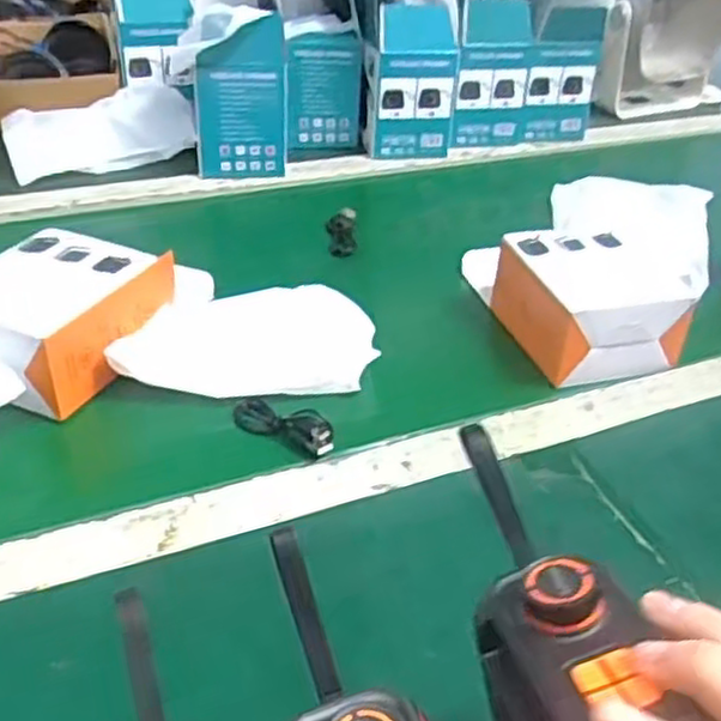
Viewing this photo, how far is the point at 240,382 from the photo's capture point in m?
0.554

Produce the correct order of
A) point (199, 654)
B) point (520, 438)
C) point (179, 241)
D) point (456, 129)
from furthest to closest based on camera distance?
point (456, 129) → point (179, 241) → point (520, 438) → point (199, 654)

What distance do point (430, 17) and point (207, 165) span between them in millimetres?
275

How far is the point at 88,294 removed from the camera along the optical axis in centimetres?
54.8

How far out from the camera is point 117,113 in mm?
877

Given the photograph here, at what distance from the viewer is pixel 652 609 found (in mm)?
267

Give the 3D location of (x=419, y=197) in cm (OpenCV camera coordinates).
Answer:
(6.8, -18.7, 96.6)

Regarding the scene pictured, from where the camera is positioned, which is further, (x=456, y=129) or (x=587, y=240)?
(x=456, y=129)

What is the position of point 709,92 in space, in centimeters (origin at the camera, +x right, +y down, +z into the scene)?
(48.5, -37.2, 116.4)

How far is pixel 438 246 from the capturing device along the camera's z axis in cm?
97.9

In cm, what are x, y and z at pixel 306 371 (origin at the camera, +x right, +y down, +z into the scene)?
(-3.6, 0.8, 56.5)

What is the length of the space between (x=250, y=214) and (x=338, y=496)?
470 mm

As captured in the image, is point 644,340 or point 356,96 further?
point 356,96

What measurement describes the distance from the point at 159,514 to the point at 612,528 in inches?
9.91

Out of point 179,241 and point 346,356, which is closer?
point 346,356

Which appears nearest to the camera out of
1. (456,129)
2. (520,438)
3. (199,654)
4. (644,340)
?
(199,654)

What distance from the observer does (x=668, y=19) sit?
1139mm

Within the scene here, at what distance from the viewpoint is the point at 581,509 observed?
48.5 cm

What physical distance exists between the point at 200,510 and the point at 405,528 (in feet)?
0.372

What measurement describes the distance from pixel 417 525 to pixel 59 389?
9.21 inches

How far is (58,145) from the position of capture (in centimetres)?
84.6

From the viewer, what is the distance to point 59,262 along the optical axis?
56.9 centimetres

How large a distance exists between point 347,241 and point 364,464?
31.0cm
